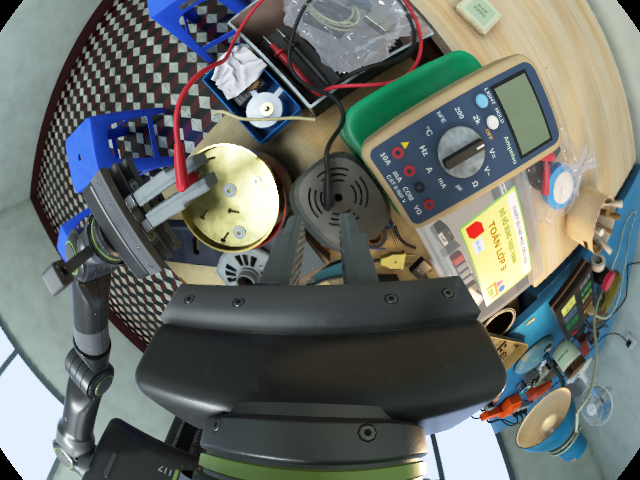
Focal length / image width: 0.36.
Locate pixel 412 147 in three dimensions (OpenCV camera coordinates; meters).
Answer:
(0.068, -0.068, 0.151)

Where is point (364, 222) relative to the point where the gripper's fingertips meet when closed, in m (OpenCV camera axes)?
(0.042, -0.007, 0.057)

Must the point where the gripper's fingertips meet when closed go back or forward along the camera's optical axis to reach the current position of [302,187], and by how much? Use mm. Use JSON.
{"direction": "forward", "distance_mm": 46}

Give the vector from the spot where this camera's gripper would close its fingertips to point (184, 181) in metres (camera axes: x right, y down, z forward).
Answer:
(-0.093, -0.030, -0.030)

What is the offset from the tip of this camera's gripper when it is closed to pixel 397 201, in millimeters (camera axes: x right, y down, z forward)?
(61, -21, 14)

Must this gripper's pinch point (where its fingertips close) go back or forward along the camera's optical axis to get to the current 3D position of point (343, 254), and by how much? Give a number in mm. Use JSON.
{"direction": "back", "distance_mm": 41}

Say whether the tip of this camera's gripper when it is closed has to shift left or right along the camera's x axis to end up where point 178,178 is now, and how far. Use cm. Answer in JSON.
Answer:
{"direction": "left", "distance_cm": 9.6}

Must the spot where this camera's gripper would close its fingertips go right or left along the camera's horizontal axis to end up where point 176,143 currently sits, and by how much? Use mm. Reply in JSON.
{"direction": "left", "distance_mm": 94}

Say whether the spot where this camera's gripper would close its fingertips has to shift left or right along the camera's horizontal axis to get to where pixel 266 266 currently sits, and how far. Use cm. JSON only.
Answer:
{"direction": "left", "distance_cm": 2.7}

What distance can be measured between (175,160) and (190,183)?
0.071ft

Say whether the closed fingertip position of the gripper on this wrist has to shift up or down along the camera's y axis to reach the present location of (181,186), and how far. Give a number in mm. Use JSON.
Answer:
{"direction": "up", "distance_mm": 27}

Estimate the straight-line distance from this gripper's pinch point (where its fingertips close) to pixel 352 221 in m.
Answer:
0.027

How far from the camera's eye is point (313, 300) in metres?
0.072

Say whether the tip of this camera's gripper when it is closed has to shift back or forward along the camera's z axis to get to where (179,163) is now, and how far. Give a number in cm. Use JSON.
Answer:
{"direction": "back", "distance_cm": 3.8}

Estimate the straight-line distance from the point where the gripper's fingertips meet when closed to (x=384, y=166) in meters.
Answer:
0.066

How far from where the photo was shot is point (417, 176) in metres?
0.162

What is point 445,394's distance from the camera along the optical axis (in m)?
0.040

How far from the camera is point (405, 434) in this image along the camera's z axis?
1.32 inches
